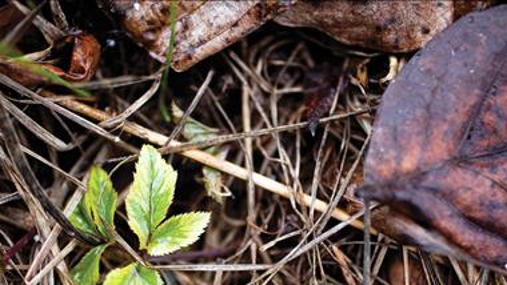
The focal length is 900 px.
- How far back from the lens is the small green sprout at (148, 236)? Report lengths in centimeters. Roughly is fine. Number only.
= 25
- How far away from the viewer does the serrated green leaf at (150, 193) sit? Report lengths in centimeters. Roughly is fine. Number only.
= 24
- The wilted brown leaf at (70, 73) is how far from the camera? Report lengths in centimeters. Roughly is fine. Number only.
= 26
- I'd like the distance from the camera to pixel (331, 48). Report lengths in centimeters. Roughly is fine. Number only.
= 28
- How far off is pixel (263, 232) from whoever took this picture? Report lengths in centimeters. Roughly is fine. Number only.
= 27
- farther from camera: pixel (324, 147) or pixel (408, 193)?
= pixel (324, 147)
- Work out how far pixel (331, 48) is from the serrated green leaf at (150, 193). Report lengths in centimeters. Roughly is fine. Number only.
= 8
